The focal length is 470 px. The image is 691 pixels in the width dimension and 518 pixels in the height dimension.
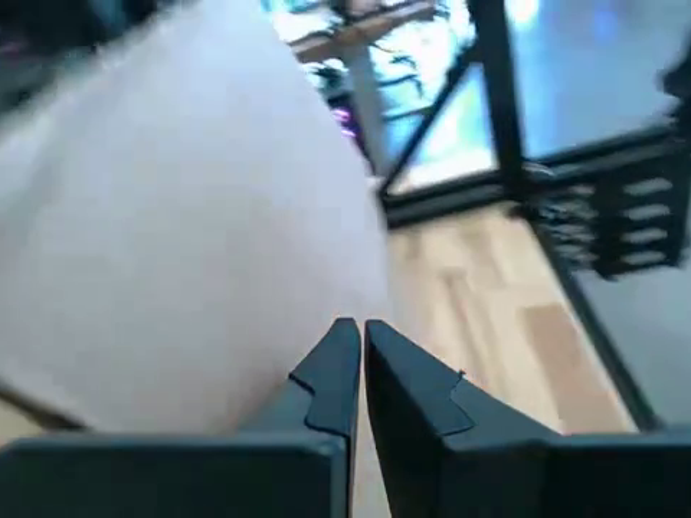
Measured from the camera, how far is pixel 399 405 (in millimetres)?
74

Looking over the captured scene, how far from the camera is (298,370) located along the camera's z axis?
77 mm

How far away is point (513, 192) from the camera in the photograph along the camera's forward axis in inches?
26.31

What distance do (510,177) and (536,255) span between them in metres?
0.130

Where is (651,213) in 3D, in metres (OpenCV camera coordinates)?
(0.428, -0.063, 0.672)

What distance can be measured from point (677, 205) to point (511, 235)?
9.63 inches

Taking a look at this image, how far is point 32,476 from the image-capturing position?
33 millimetres

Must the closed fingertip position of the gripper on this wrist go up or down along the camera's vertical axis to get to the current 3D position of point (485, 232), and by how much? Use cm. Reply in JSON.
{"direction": "up", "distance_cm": 5.6}

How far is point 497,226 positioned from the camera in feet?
2.120

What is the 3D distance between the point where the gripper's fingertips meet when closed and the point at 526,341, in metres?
0.422

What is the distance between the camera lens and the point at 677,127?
0.628m

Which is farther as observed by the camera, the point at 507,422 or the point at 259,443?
the point at 507,422

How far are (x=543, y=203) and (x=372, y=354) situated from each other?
25.03 inches

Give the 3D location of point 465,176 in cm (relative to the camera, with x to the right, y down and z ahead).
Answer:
(18.2, -12.6, 72.4)

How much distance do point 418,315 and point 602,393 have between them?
20.5 centimetres

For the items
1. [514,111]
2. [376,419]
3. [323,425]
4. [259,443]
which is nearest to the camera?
[259,443]

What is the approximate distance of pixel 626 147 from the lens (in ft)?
2.155

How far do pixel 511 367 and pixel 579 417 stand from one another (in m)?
0.076

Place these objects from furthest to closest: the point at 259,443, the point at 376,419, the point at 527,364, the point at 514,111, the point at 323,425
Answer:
the point at 514,111, the point at 527,364, the point at 376,419, the point at 323,425, the point at 259,443

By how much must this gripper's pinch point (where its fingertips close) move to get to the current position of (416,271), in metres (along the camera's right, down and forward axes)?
(0.088, -0.004, 0.512)

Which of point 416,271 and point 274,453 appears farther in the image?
point 416,271

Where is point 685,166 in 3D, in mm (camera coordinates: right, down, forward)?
(445, -121, 629)

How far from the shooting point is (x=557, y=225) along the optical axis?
678 mm

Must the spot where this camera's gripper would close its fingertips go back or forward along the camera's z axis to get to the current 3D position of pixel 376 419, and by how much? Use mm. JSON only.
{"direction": "back", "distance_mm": 20}

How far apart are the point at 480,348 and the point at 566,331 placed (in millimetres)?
86

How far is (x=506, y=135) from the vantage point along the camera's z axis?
2.030 ft
